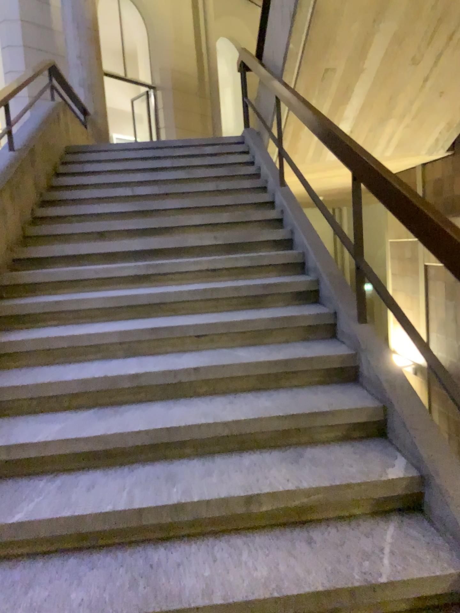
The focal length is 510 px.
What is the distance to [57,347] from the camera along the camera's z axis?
2668 mm

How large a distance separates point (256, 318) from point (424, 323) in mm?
1042

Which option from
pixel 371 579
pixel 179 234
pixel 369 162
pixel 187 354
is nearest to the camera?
pixel 371 579

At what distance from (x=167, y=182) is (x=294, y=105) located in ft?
6.06

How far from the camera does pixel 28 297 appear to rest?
3029mm

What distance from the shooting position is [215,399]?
2324mm

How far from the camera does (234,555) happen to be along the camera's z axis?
168 centimetres

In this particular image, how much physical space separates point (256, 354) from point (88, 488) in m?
0.99

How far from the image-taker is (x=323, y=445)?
211 centimetres

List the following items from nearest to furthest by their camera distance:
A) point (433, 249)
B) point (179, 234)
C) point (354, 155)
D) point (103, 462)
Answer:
point (433, 249) → point (103, 462) → point (354, 155) → point (179, 234)

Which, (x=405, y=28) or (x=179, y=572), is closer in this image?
(x=179, y=572)

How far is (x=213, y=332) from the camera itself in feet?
9.05

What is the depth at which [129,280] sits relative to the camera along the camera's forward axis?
3234mm

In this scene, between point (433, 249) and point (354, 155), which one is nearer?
point (433, 249)

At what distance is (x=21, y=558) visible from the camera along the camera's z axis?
1.76 meters

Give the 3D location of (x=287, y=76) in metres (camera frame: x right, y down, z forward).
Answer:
(0.53, -2.02, 4.66)

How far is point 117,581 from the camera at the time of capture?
1.59 meters

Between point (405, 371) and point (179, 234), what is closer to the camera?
point (405, 371)

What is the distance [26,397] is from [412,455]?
5.42 feet

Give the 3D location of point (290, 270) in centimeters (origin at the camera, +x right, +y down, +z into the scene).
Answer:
(39, -19, 329)

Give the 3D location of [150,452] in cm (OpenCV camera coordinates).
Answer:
(-32, 63, 212)

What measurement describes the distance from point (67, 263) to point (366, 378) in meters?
2.07

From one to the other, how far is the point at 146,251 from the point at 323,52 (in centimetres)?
243
